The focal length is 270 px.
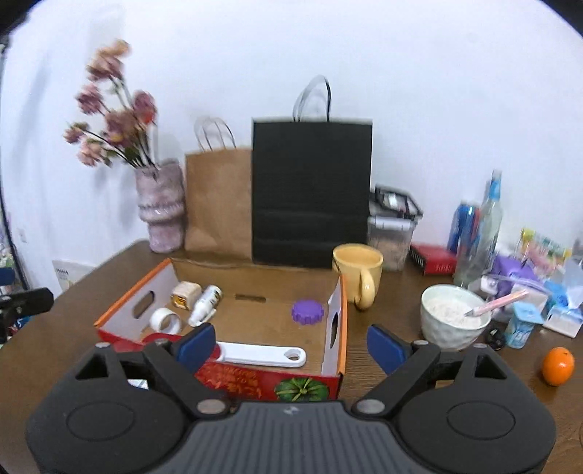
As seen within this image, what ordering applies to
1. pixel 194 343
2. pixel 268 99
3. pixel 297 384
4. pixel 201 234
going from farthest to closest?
pixel 201 234 > pixel 268 99 > pixel 297 384 > pixel 194 343

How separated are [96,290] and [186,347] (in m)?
0.57

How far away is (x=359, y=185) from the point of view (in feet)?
1.71

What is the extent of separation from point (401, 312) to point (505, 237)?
0.46m

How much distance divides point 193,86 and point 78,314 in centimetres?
62.6

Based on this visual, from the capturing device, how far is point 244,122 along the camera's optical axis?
608 millimetres

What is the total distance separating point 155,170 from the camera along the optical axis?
58.2 centimetres

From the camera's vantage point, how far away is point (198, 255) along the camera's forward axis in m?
0.68

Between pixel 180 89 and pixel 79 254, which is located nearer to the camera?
pixel 180 89

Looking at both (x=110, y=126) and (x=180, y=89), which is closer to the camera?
(x=110, y=126)

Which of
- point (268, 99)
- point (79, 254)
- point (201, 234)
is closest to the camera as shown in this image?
point (268, 99)

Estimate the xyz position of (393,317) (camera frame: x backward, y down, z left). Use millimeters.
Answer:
(-446, 94, -175)

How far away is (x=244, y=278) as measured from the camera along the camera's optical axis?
0.48 meters

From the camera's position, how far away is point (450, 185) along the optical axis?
1.895 feet

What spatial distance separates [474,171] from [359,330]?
50.7 cm

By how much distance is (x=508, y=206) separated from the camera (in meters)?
0.56

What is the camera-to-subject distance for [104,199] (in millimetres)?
787

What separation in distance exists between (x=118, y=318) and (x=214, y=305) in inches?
6.75

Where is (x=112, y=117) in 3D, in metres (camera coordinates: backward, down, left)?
(-0.438, -0.324, 0.401)

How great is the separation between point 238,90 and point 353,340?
2.043ft

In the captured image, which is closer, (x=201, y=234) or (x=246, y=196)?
(x=246, y=196)

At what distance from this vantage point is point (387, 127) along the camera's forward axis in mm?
554

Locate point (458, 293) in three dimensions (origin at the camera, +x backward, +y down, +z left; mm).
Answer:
(-399, 51, -283)
